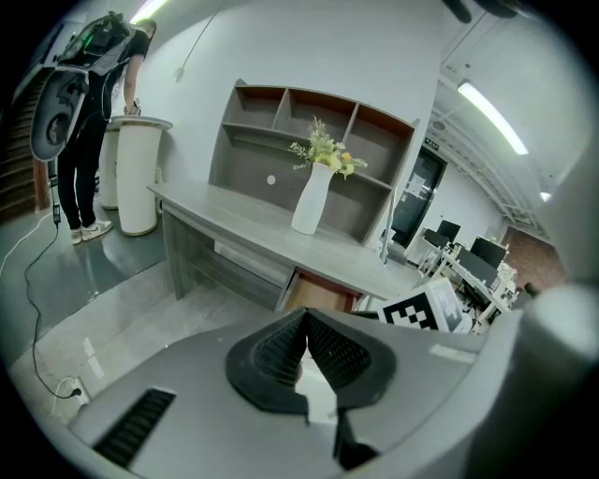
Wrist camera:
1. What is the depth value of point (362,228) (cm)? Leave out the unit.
67
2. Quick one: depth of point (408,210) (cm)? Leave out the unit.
276
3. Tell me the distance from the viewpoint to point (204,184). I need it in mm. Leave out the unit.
660
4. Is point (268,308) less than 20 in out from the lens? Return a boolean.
False
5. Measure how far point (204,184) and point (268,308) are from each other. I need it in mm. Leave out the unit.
747
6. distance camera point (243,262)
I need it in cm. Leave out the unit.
89
